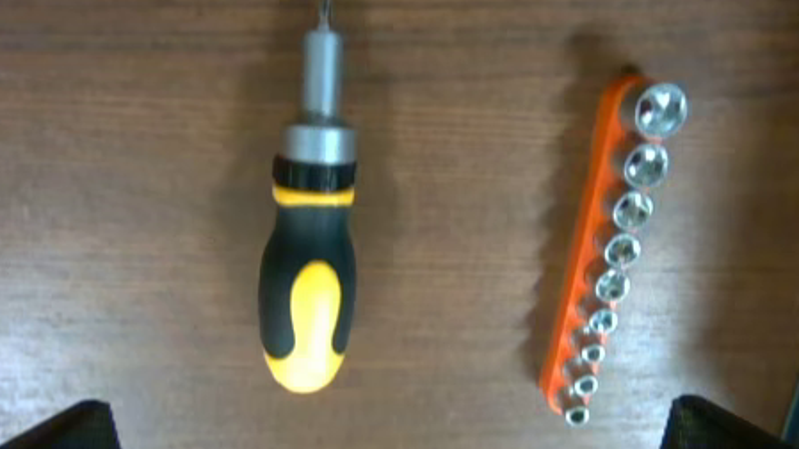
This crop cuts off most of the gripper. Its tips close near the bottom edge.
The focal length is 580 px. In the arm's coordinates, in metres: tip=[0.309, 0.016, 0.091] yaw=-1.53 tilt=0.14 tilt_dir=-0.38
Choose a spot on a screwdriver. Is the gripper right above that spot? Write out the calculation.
Screwdriver: pixel (308, 255)
Where the gripper would land: (374, 223)
Offset right in the picture ≈ -0.019 m
Offset up in the picture ≈ 0.001 m
Picture right, in the arm's axes = (cos(yaw), sin(yaw)) = (cos(-1.53), sin(-1.53)) = (0.041, -0.999)
Picture up, in the arm's axes = (-sin(yaw), cos(yaw)) = (0.999, 0.041)
Move = offset right · picture right + offset up · picture up = -0.019 · (0.041, -0.999) + 0.001 · (0.999, 0.041) = (0.000, 0.019) m
New position = tip + move = (0.309, 0.016) + (0.000, 0.019) = (0.309, 0.035) m
Length of the move = √(0.000² + 0.019²) = 0.019 m
Lined up (within 0.02 m)? 0.019 < 0.02, so yes
